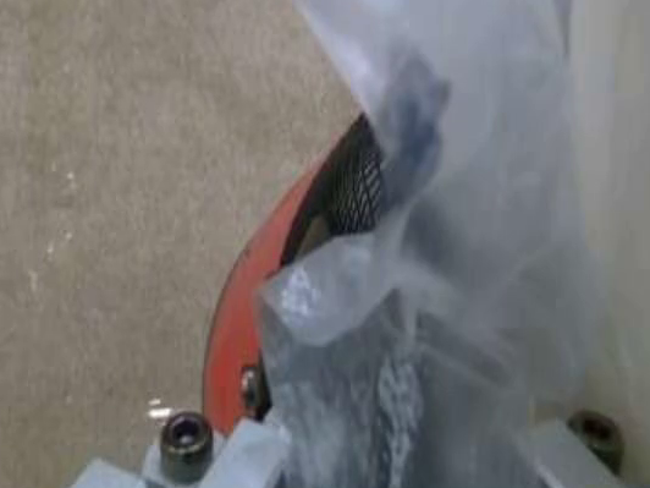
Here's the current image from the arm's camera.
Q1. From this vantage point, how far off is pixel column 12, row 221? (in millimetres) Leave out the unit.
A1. 481

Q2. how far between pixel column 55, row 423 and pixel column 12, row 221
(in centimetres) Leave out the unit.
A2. 13.7

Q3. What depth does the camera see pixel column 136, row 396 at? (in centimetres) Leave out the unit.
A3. 46.3

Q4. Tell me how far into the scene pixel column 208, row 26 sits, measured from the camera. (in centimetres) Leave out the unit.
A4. 66.4

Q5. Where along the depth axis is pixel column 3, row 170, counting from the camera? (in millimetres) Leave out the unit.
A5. 496

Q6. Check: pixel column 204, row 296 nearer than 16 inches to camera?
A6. No

